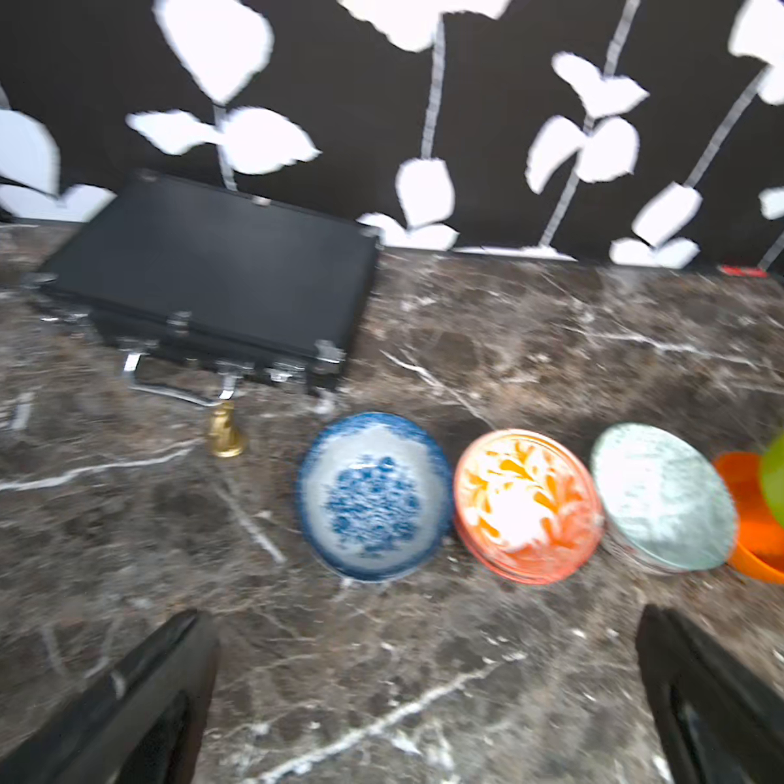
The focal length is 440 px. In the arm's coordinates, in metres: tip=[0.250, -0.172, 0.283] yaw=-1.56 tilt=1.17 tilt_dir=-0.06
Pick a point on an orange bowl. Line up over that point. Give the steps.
Orange bowl: pixel (526, 499)
Where the gripper would land: (358, 724)
Gap right in the picture ≈ 0.132 m
Gap up in the picture ≈ 0.152 m
Picture right, in the arm's axes = (cos(yaw), sin(yaw)) = (cos(-1.56), sin(-1.56)) = (0.011, -1.000)
Picture up, in the arm's axes = (-sin(yaw), cos(yaw)) = (1.000, 0.011)
Move = gap right × picture right + gap up × picture up = 0.132 × (0.011, -1.000) + 0.152 × (1.000, 0.011) = (0.153, -0.130) m
Target = tip + move = (0.250, -0.172) + (0.153, -0.130) = (0.403, -0.302) m
Length of the move = √(0.153² + (-0.130)²) = 0.201 m
Already lined up (within 0.02 m)? 0.201 ≥ 0.02, so no
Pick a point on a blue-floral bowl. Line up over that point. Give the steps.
Blue-floral bowl: pixel (374, 475)
Where the gripper would land: (358, 724)
Gap right in the picture ≈ -0.004 m
Gap up in the picture ≈ 0.159 m
Picture right, in the arm's axes = (cos(yaw), sin(yaw)) = (cos(-1.56), sin(-1.56)) = (0.011, -1.000)
Picture up, in the arm's axes = (-sin(yaw), cos(yaw)) = (1.000, 0.011)
Move = gap right × picture right + gap up × picture up = -0.004 × (0.011, -1.000) + 0.159 × (1.000, 0.011) = (0.159, 0.006) m
Target = tip + move = (0.250, -0.172) + (0.159, 0.006) = (0.409, -0.166) m
Length of the move = √(0.159² + 0.006²) = 0.159 m
Already lined up (within 0.02 m)? 0.159 ≥ 0.02, so no
